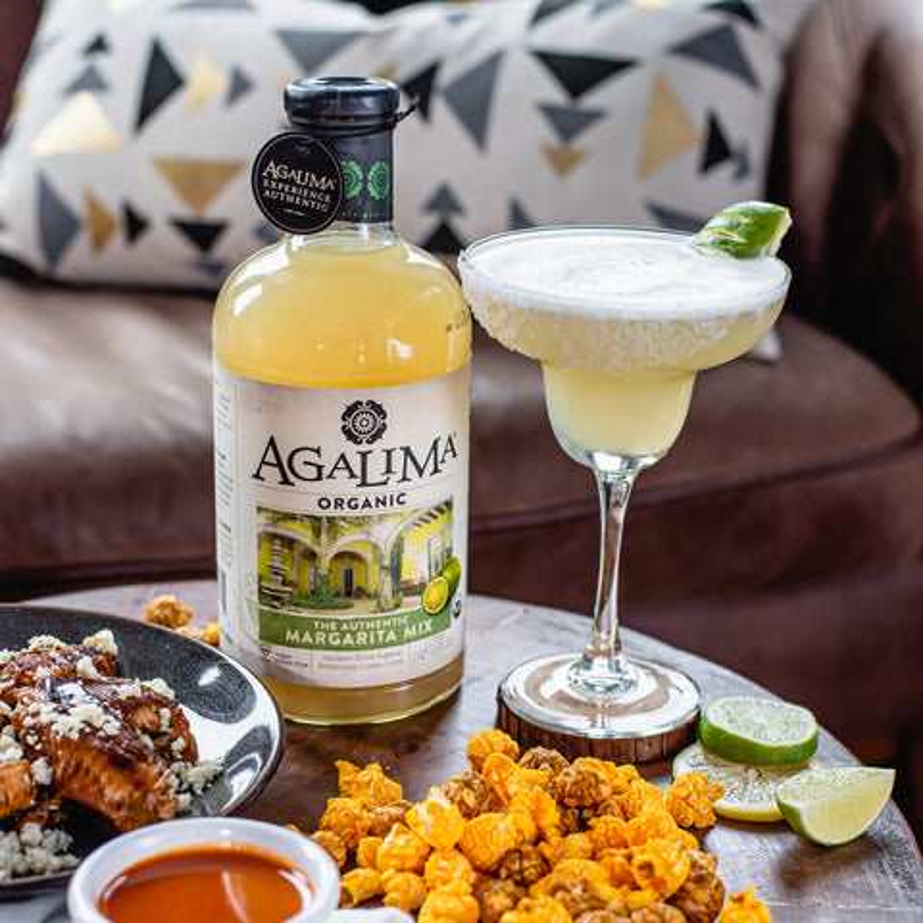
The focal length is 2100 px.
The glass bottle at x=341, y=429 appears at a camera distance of 78 cm.
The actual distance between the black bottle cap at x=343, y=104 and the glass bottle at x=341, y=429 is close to 12 cm.
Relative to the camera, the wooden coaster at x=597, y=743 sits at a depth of 80 cm.
